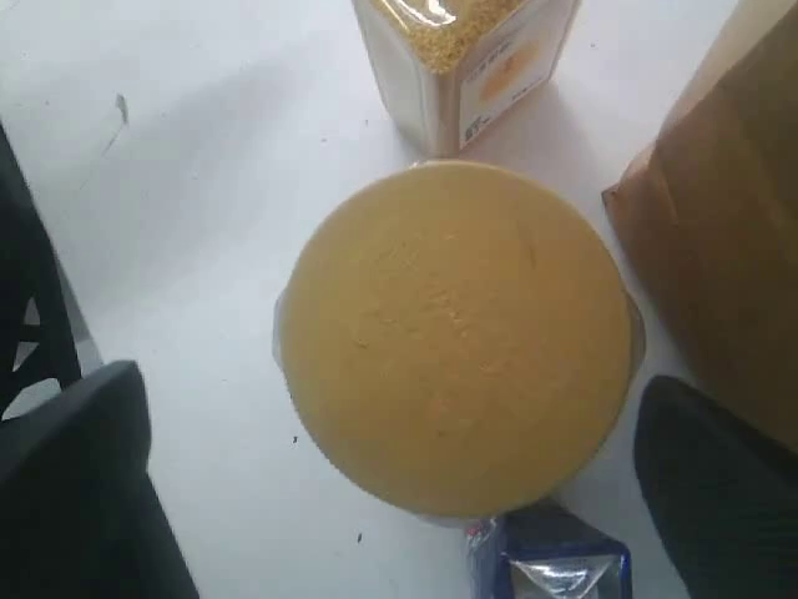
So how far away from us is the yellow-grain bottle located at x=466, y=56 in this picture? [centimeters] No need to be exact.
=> It's roughly 21 centimeters from the lens.
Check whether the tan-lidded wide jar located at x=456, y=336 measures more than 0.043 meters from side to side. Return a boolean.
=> True
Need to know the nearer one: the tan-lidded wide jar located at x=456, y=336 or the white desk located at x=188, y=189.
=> The tan-lidded wide jar is closer.
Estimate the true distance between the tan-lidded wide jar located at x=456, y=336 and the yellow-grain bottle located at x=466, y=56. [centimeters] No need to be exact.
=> It comes to 11 centimeters.
